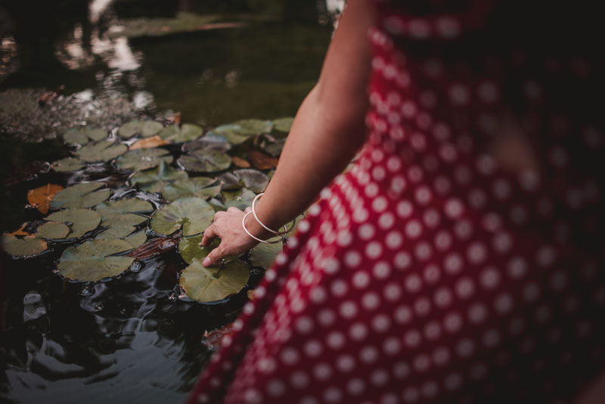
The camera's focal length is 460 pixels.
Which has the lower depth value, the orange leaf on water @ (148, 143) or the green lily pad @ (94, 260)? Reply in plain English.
the green lily pad
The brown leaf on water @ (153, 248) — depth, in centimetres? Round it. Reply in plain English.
The brown leaf on water @ (153, 248) sits about 77 centimetres away.
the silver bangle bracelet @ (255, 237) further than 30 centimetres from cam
Yep
